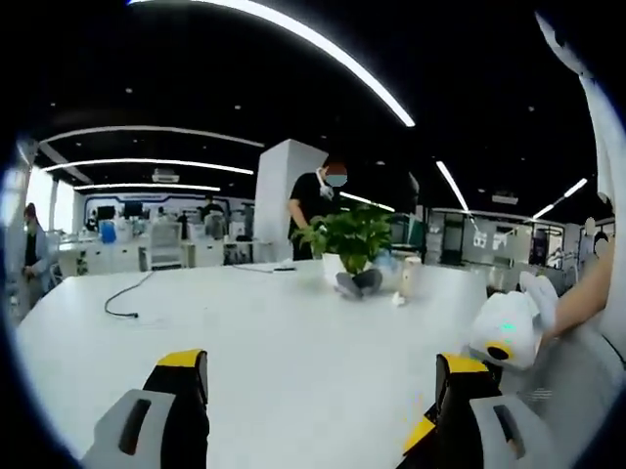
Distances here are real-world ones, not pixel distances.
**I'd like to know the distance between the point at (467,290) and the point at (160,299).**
1.18 m

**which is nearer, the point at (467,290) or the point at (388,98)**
the point at (467,290)

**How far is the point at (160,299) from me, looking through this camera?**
0.47 m

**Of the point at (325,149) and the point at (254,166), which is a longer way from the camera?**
the point at (254,166)

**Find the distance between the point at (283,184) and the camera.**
2.94 m

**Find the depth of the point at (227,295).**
0.60 m

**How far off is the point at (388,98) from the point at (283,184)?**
1.92 m

